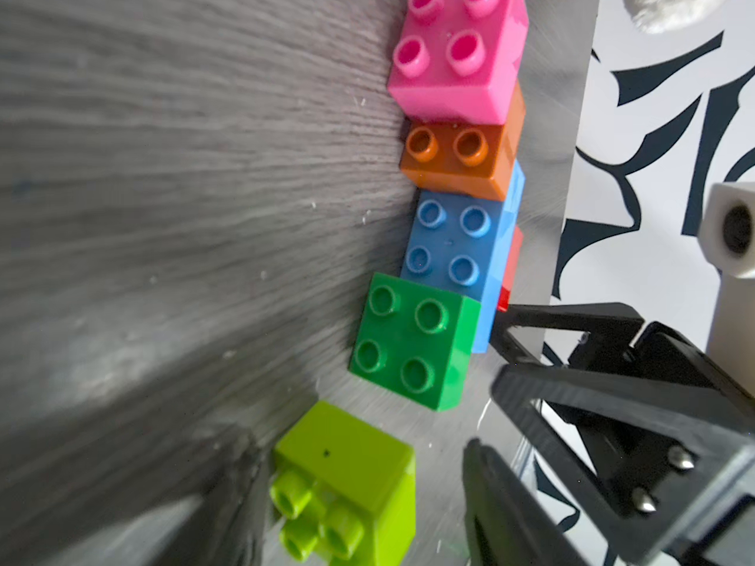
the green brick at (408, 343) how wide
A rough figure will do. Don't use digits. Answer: Three centimetres
